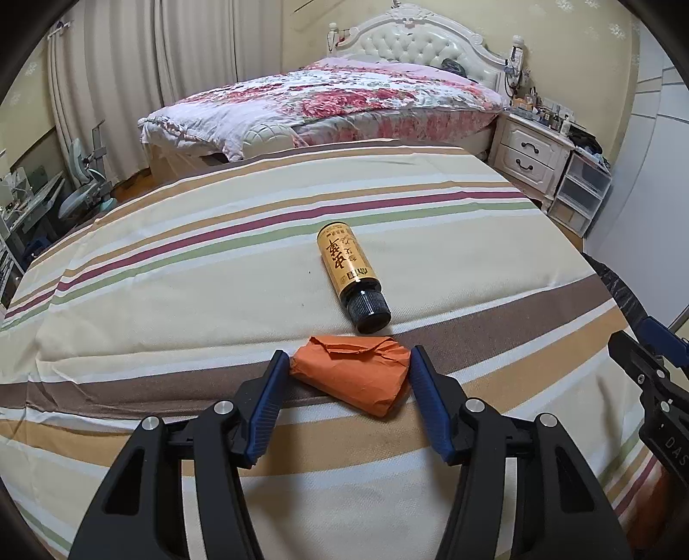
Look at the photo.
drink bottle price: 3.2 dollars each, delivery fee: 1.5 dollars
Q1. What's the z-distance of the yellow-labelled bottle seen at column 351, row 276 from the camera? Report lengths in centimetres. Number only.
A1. 13.6

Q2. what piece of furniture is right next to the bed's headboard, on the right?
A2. a white nightstand with drawers

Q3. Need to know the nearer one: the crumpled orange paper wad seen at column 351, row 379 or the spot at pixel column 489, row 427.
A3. spot at pixel column 489, row 427

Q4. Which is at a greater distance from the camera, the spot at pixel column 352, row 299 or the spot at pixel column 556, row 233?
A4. spot at pixel column 556, row 233

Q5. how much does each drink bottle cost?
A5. 3.2 dollars

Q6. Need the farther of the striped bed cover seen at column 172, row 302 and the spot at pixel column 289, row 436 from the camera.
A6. striped bed cover seen at column 172, row 302

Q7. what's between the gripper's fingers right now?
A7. a folded orange paper packet or wad is between the fingers.

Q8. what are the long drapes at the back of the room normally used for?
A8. covering a window and blocking light

